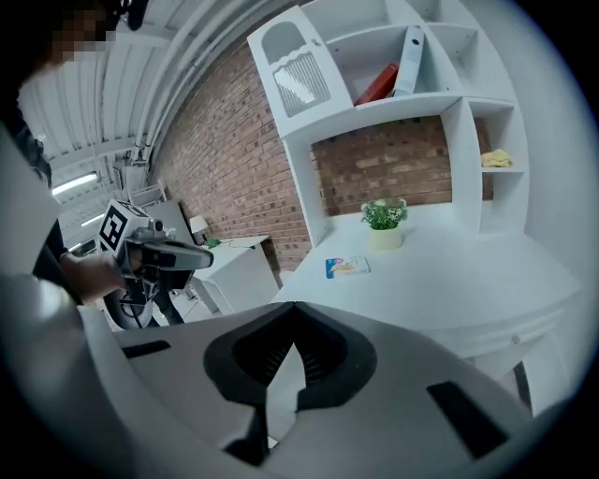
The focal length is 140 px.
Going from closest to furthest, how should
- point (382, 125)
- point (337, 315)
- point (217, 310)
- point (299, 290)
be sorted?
point (337, 315), point (299, 290), point (382, 125), point (217, 310)

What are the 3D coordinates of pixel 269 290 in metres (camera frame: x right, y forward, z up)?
(-0.238, 1.157, -0.487)

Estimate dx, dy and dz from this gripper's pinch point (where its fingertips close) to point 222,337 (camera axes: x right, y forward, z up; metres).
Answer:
(-0.028, -0.053, 0.004)

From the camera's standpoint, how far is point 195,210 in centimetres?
164.4

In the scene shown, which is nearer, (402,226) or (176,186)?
(402,226)

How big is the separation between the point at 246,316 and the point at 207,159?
5.293 feet

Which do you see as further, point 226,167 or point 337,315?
point 226,167

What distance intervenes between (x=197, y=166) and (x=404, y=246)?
1.888 m

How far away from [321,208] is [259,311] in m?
0.734

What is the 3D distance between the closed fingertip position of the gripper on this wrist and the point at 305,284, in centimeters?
35.4

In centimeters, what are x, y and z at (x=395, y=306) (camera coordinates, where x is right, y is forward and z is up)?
(22.8, 26.6, -16.7)

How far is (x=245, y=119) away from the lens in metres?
0.850

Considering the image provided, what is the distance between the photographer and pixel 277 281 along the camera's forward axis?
1317mm

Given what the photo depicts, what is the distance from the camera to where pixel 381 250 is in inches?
19.26

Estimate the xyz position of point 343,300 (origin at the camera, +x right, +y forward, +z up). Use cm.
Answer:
(12.2, 33.5, -17.3)

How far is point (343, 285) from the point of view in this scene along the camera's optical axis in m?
0.388

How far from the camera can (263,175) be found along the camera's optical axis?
98.8 centimetres

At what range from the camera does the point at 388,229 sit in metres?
0.456

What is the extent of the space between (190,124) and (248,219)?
131.6 centimetres

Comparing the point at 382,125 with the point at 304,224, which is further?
the point at 304,224

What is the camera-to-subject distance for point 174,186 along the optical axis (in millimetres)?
1724

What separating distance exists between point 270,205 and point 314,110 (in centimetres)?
74.4

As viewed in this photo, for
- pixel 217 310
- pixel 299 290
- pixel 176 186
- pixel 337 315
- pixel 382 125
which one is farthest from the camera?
pixel 176 186

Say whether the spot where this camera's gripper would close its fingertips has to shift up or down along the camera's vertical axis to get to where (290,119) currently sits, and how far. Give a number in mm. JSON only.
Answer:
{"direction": "up", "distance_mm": 495}

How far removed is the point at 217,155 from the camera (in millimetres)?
1105

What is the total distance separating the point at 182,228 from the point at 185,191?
568 mm

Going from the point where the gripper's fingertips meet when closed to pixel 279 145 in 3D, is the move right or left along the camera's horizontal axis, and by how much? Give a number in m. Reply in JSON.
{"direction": "left", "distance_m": 0.107}
